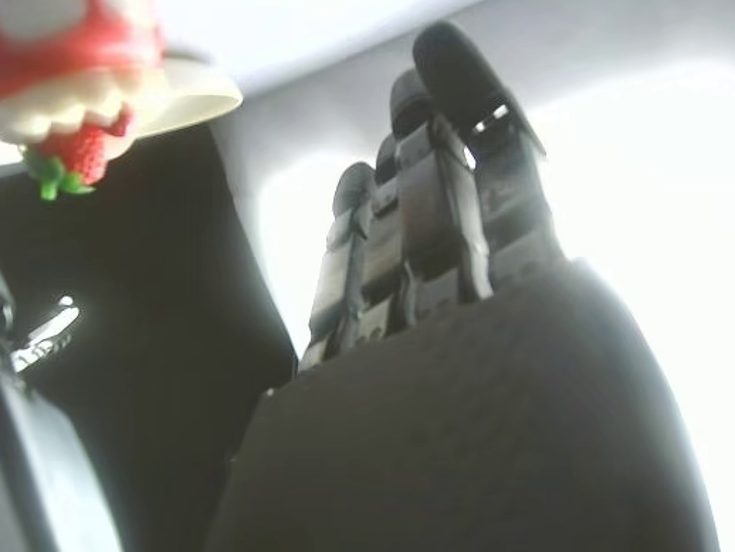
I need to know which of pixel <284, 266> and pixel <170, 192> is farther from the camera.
Pixel <170, 192>.

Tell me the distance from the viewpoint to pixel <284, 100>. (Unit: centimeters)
55.9cm.

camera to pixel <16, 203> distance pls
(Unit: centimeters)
79.5cm.

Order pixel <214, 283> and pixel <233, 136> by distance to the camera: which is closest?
Pixel <233, 136>.

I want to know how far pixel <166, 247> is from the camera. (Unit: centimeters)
83.1cm.

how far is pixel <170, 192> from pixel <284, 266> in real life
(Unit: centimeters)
30.8cm.

